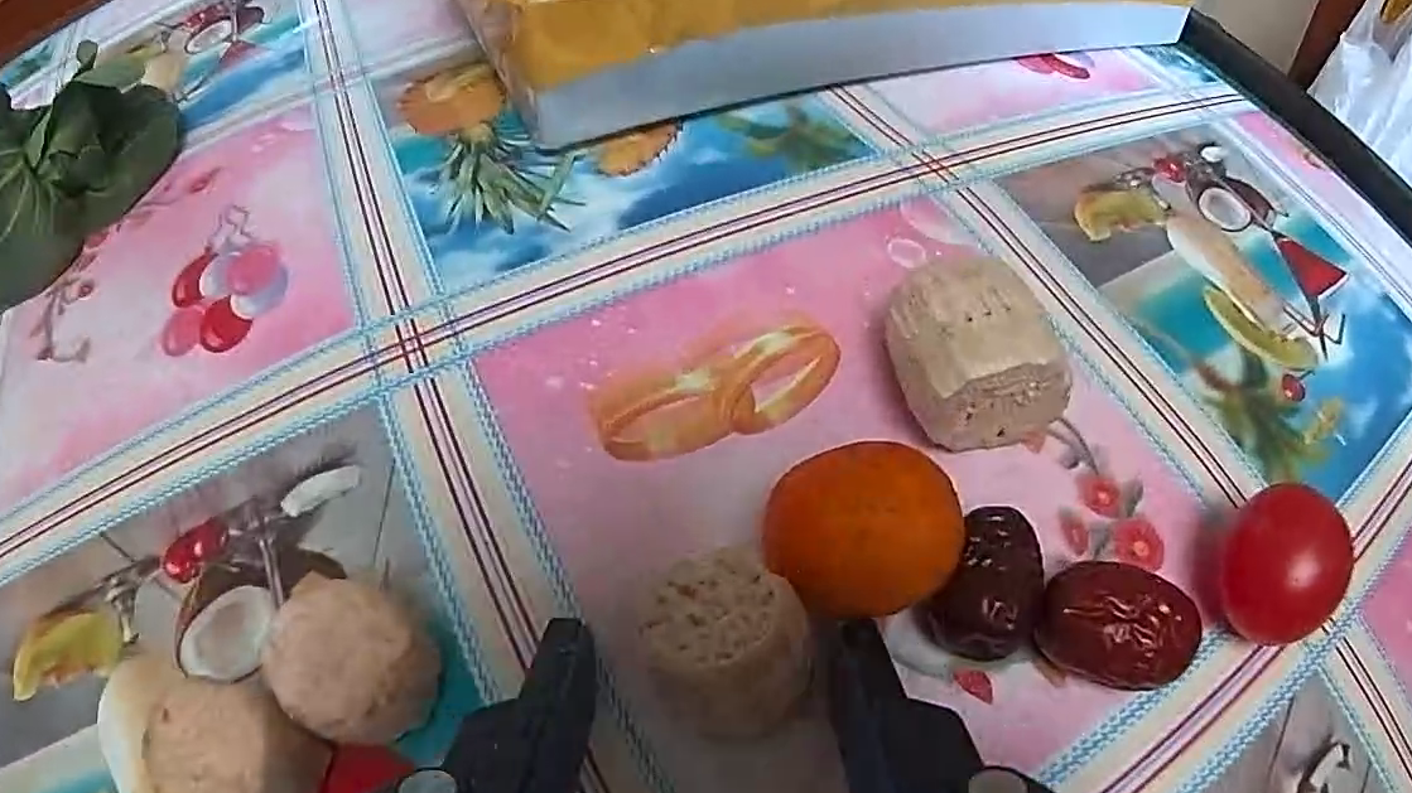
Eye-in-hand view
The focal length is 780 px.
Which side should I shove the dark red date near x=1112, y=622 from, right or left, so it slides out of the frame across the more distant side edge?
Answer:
Right
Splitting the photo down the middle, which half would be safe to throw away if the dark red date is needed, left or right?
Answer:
Left
